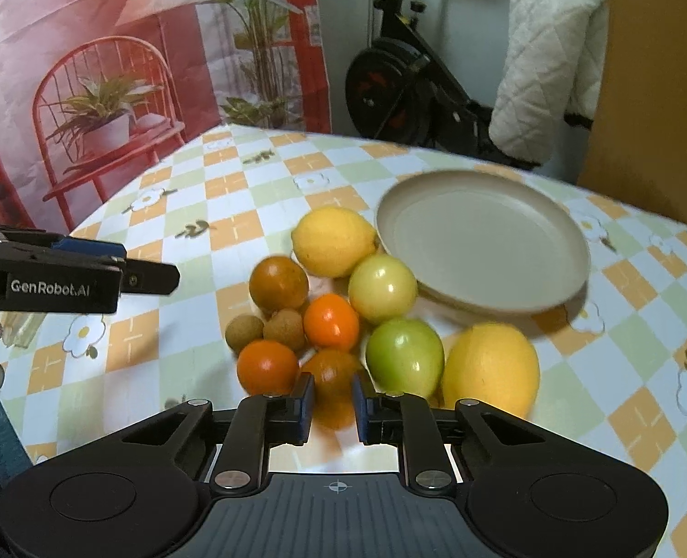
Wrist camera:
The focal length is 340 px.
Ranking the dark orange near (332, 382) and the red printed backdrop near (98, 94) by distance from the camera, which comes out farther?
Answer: The red printed backdrop
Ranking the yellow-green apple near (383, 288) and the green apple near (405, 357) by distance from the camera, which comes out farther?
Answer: The yellow-green apple
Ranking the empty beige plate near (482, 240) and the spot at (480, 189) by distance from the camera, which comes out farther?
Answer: The spot at (480, 189)
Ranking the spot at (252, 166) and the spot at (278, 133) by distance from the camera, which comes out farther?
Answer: The spot at (278, 133)
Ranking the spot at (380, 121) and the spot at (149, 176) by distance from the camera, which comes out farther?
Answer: The spot at (380, 121)
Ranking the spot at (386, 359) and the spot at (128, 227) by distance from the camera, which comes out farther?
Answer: The spot at (128, 227)
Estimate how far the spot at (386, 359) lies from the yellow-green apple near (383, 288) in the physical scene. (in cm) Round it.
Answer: 5 centimeters
